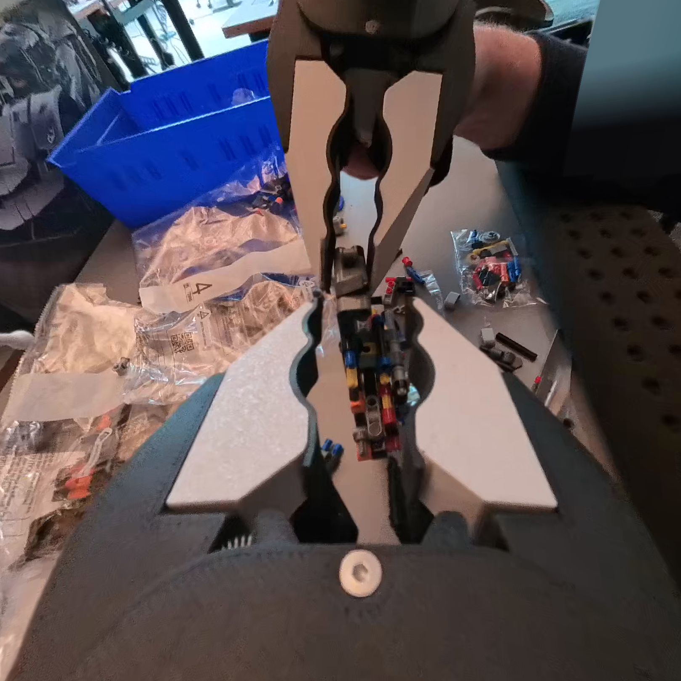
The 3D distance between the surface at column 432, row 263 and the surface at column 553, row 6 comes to 341.5 centimetres.
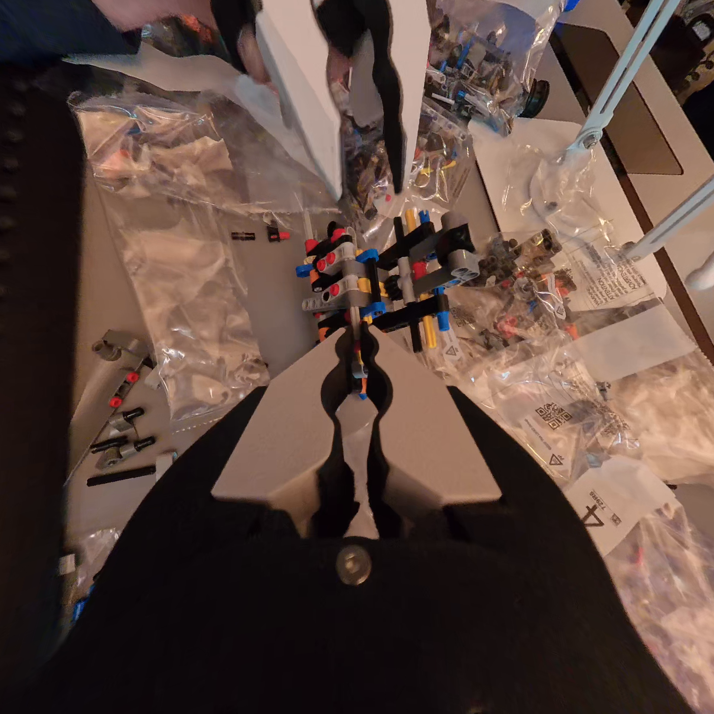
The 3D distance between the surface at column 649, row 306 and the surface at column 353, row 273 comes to 25.2 centimetres.
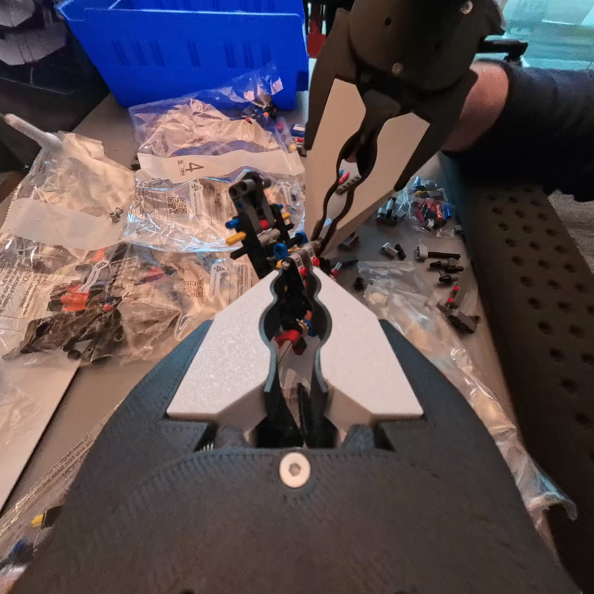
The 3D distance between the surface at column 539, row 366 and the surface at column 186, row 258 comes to 29.5 centimetres.
